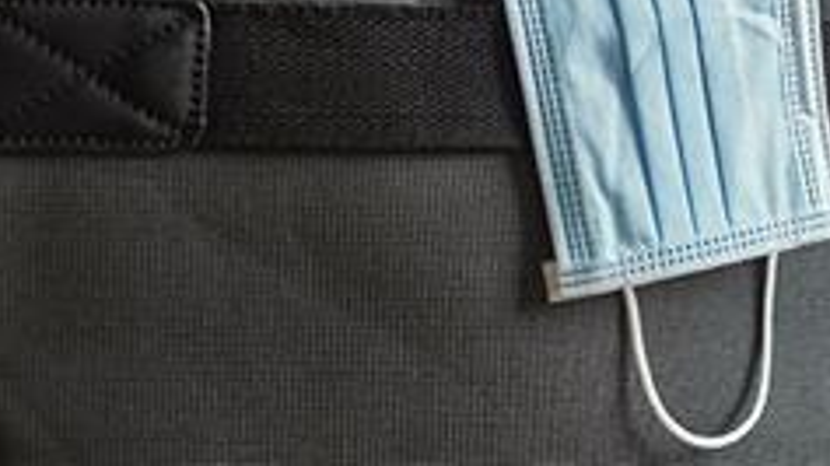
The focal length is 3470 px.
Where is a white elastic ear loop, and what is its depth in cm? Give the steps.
Location: (758, 369)
Edges: (653, 411), (775, 320)
Apparent size = √((775 − 653)² + (411 − 320)²) = 152 px
Physical size ≈ 4.4 cm
Depth = focal length × physical size / apparent size = 3470 × 4.4 / 152 = 100.4 cm
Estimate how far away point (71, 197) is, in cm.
93.1
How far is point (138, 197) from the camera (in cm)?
93.6
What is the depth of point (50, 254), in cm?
92.9
